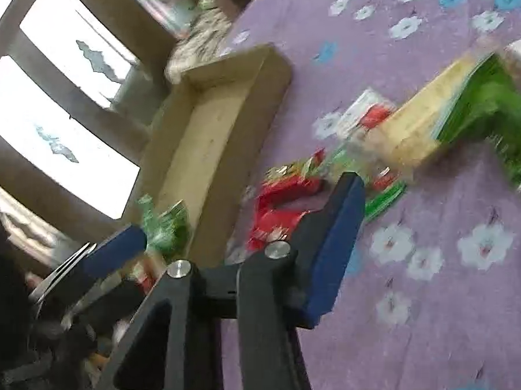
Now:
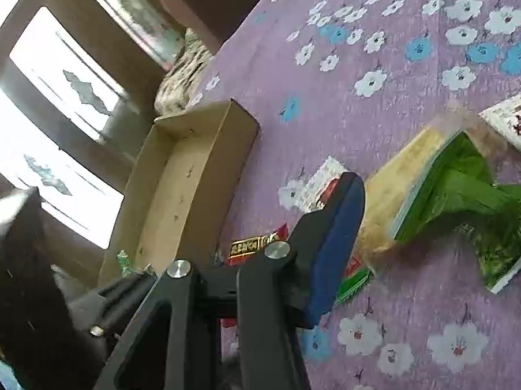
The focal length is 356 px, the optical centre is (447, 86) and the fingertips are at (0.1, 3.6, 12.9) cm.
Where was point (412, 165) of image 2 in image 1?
[447, 88]
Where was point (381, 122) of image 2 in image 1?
[416, 58]
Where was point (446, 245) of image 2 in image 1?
[476, 155]
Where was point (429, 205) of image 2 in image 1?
[466, 113]
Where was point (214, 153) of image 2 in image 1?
[251, 94]
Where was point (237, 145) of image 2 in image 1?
[274, 86]
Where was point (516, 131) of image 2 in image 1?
out of view
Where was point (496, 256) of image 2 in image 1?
out of view
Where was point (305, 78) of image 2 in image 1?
[340, 26]
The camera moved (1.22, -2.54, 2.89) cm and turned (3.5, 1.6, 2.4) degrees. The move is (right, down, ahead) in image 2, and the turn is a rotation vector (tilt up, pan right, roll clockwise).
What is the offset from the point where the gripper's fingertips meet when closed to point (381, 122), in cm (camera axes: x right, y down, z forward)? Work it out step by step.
In image 1: (416, 58)
Lens distortion: small
Corrected for the turn = (416, 58) rotated by (-3.5, -1.6, -2.4) degrees = (405, 81)
Shift in y = 81 − 122 = -41 px
Pixels from centre = 81 − 86 = -5 px
Depth = (focal length × move down − pixels from centre × move ahead) ÷ shift = (356 × (-2.54) − (-5) × 2.89) ÷ (-41) = (-904.24 − (-14.45)) ÷ (-41) = -889.79 ÷ (-41) = 21.7 cm
Right of the camera = (x − centre x) × depth ÷ focal length = (381 − 447) × 21.7 ÷ 356 = -4.0 cm
Down from the camera = (y − centre y) × depth ÷ focal length = (122 − 86) × 21.7 ÷ 356 = 2.2 cm
From the fingertips = (right, down, depth) − fingertips = (-4.0, 2.2, 21.7) − (0.1, 3.6, 12.9) = (-4.1, -1.4, 8.8) cm
Between the fingers? no
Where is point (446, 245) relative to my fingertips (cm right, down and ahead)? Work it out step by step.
In image 1: (476, 155)
Lens distortion: too large to triangulate
Estimated depth ≈ 15.0 cm
Right of the camera ≈ 0.0 cm
Down from the camera ≈ 7.2 cm
From the fingertips = (right, down, depth) − fingertips = (0.0, 7.2, 15.0) − (0.1, 3.6, 12.9) = (-0.1, 3.6, 2.1) cm
Between the fingers? no
